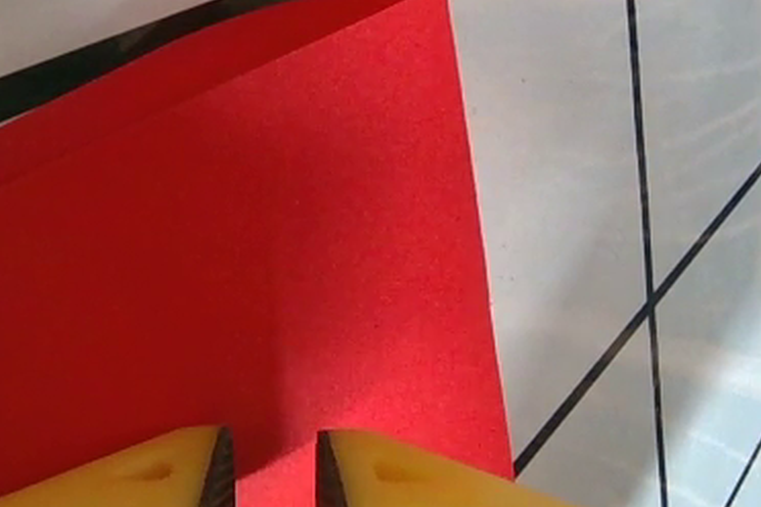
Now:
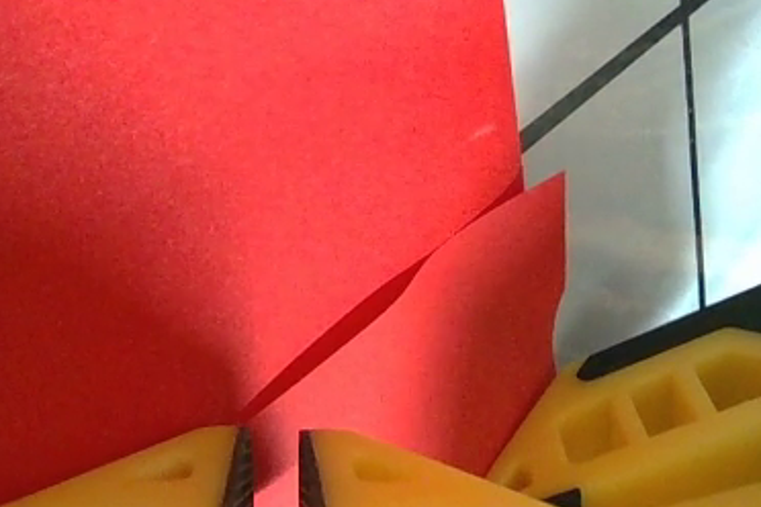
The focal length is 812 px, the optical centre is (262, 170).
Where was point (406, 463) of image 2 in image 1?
on the gripper
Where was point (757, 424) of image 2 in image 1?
out of view
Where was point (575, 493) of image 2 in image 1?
out of view
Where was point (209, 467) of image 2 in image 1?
on the gripper
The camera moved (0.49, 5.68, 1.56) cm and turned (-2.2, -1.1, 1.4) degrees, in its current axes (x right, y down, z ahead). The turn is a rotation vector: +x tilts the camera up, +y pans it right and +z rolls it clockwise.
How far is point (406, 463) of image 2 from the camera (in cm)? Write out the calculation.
Match in image 1: it moves with the camera, so can't triangulate
Estimated depth: about 8.0 cm
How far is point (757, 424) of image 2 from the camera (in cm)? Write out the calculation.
Match in image 1: out of view, so can't triangulate
Estimated depth: about 11.7 cm
